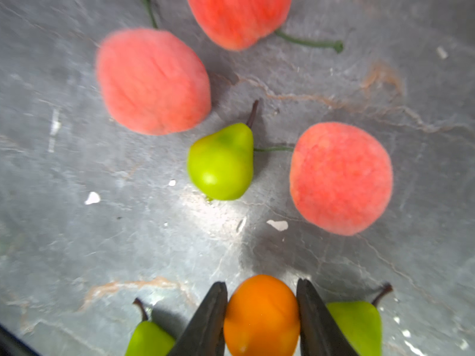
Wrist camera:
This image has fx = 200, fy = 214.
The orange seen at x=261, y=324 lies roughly 0.019 m from the fingertips.
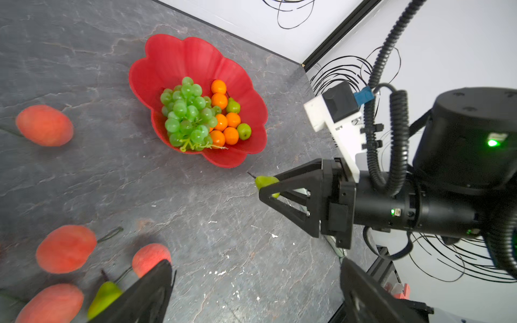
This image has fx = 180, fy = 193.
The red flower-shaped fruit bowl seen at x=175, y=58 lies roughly 0.366 m from the fingertips.
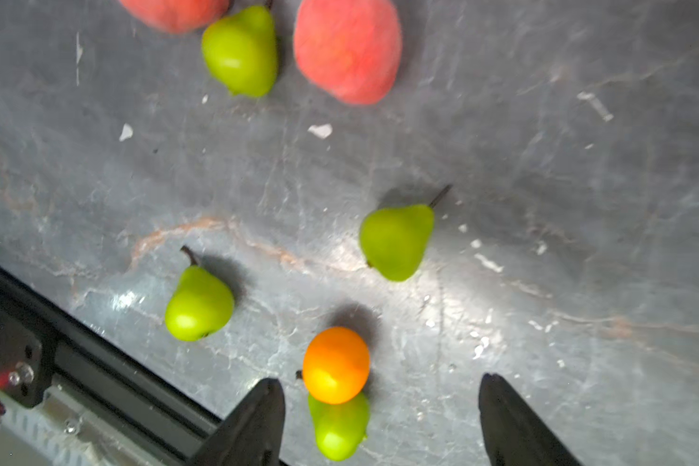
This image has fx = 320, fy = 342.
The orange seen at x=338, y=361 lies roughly 0.058 m from the fingertips.
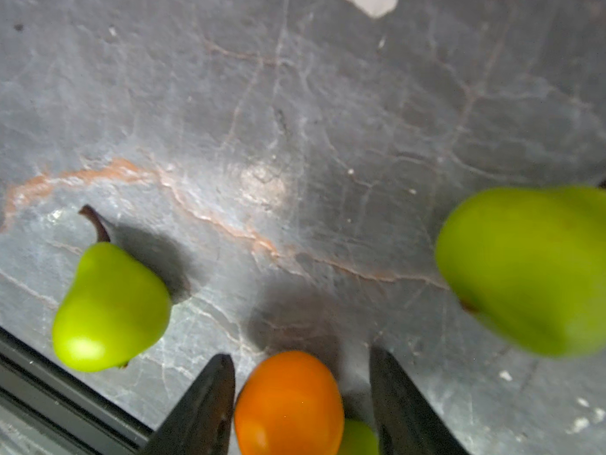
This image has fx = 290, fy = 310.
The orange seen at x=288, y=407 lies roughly 0.012 m from the fingertips.
